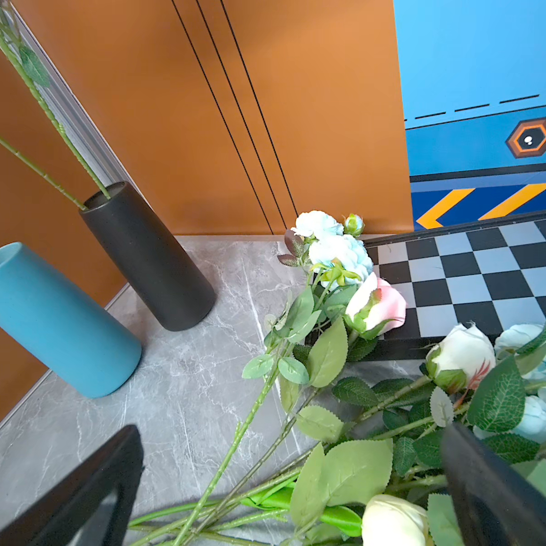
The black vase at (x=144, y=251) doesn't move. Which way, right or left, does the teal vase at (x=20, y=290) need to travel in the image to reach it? Right
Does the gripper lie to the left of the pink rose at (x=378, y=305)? Yes
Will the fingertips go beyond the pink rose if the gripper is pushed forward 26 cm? Yes
